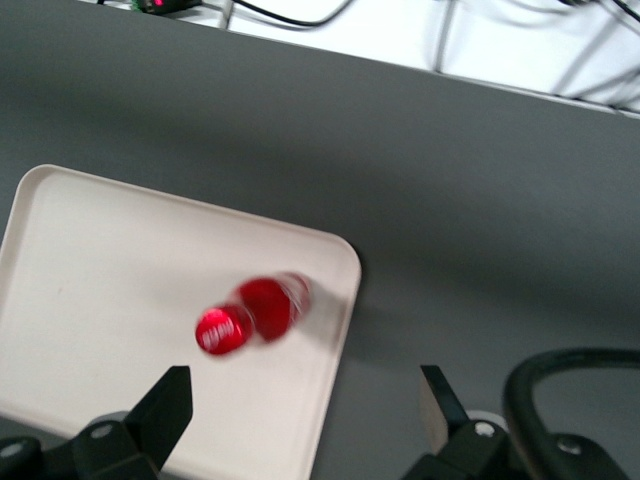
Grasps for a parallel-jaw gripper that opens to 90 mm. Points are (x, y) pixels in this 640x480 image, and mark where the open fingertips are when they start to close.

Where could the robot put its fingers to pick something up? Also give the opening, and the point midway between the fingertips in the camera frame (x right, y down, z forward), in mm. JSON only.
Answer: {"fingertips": [[230, 280], [268, 352]], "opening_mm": 51, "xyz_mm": [-47, 47, 241]}

